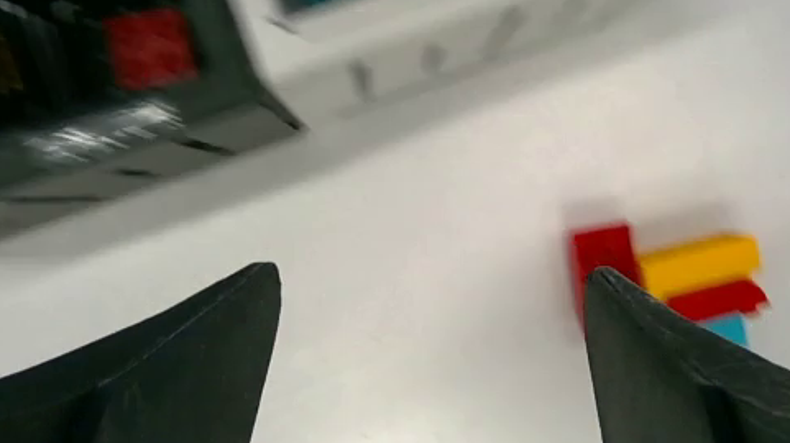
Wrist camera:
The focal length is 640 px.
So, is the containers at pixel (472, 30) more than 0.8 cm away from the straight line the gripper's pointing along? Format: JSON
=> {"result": true}
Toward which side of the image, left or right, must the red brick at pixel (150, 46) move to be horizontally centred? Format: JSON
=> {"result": "right"}
